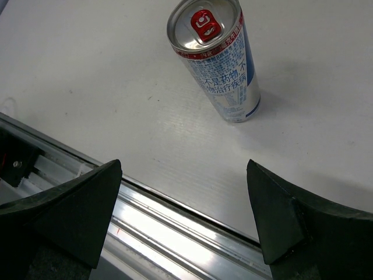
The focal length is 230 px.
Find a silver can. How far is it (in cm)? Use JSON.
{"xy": [218, 65], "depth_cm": 15.9}
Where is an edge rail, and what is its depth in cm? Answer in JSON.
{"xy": [175, 234], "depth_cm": 25.2}
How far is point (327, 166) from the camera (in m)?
0.215
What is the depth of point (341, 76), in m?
0.232
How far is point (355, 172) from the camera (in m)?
0.205
